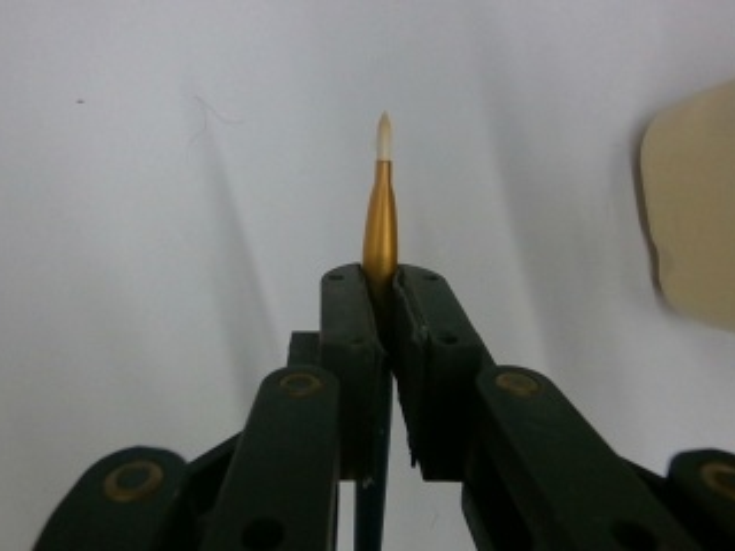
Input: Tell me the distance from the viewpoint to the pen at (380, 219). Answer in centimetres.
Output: 9.2 cm.
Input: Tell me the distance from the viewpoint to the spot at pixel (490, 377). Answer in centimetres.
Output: 7.4 cm.
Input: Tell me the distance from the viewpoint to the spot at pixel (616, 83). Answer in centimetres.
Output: 18.6 cm.
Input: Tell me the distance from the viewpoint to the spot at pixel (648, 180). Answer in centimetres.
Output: 17.9 cm.
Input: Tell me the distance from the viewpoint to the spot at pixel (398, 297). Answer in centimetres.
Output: 9.2 cm.
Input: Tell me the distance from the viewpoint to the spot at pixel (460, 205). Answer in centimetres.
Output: 17.7 cm.
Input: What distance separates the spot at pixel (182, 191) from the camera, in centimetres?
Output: 15.8 cm.
